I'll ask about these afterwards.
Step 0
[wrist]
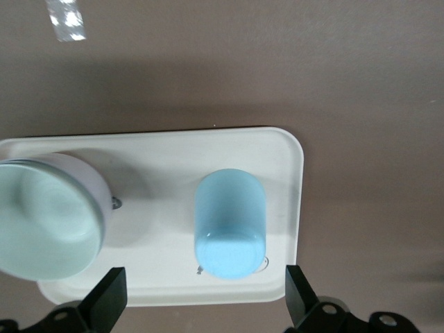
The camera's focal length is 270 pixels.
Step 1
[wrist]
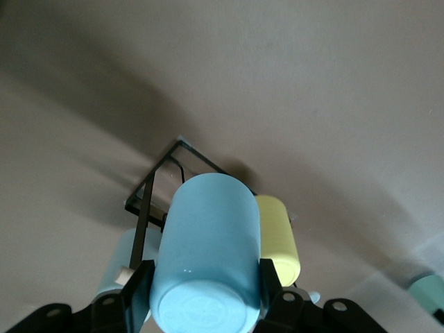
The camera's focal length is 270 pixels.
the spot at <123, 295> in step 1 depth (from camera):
118 mm.
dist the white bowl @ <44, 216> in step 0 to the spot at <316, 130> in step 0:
291 mm.
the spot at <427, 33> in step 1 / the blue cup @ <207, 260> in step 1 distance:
384 mm.
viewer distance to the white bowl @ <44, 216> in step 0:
278 mm.
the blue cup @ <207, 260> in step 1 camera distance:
133 mm.
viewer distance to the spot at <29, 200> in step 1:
370 mm.
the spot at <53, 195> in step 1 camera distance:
372 mm.
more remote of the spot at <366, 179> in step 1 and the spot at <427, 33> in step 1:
The spot at <366, 179> in step 1.
